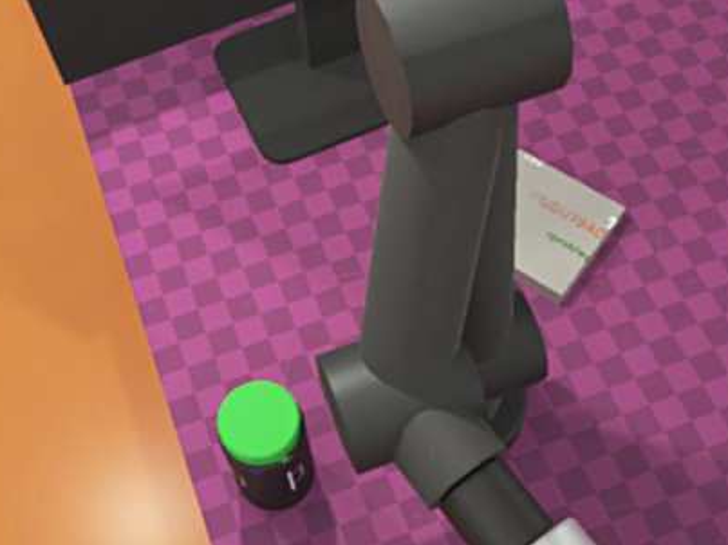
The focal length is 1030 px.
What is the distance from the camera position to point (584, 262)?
89.9cm

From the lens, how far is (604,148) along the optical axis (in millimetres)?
980

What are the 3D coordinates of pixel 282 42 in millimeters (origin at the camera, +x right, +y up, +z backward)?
(-83, 235, -1040)

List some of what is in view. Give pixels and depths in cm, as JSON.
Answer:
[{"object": "jar", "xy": [266, 444], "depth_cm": 71.3}]

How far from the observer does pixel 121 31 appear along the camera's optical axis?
856mm

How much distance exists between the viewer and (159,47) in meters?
0.891

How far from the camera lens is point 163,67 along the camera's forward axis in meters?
1.041

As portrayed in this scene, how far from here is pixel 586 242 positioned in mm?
908

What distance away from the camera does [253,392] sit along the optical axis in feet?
2.402

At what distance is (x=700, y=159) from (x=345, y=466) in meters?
0.445

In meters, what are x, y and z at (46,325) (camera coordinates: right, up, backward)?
(-0.514, -0.086, -1.655)

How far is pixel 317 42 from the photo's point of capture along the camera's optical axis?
39.06 inches
